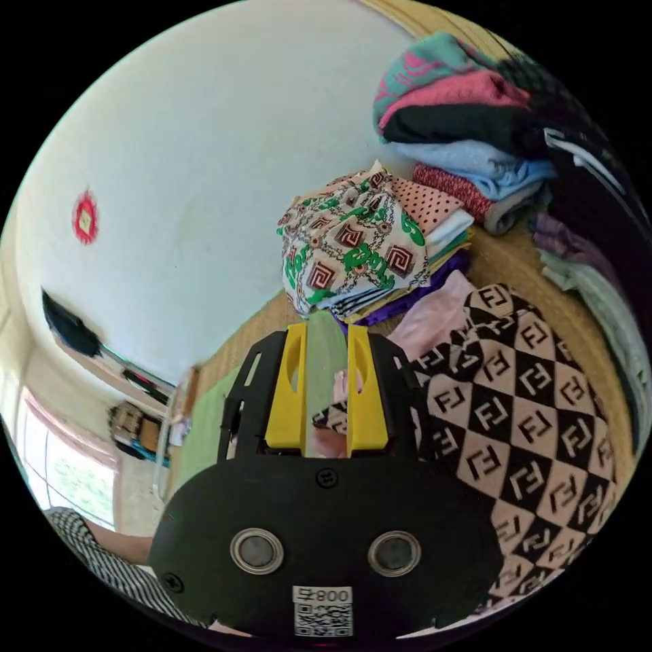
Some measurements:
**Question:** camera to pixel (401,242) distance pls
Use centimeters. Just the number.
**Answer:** 26.0

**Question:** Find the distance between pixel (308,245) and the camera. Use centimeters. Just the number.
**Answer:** 30.2

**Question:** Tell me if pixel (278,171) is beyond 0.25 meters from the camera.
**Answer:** yes

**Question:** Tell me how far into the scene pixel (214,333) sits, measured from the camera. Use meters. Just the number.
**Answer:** 1.082

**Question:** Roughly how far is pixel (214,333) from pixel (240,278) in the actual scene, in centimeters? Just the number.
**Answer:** 45.9

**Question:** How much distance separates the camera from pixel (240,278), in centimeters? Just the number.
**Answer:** 85.5

